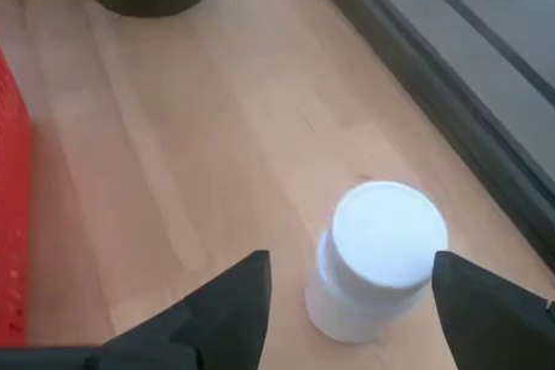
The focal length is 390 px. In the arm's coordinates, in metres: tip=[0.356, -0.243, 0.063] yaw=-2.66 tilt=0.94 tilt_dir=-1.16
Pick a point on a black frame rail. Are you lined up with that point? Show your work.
Black frame rail: at (496, 154)
Where the gripper would land if lowered vertically: (345, 297)
Offset right in the image ≈ 0.088 m
Offset up in the image ≈ 0.092 m
Image right, in the arm's axes = (cos(yaw), sin(yaw)) = (cos(-2.66), sin(-2.66)) = (-0.886, -0.463)
Image up, in the arm's axes = (-sin(yaw), cos(yaw)) = (0.463, -0.886)
Move = offset right * image right + offset up * image up = 0.088 * (-0.886, -0.463) + 0.092 * (0.463, -0.886) = (-0.035, -0.122) m
Goal = tip + move = (0.356, -0.243) + (-0.035, -0.122) = (0.321, -0.365) m
Distance to move = sqrt((-0.035)^2 + (-0.122)^2) = 0.127 m
Lined up (within 0.02 m)? 0.127 >= 0.02, so no
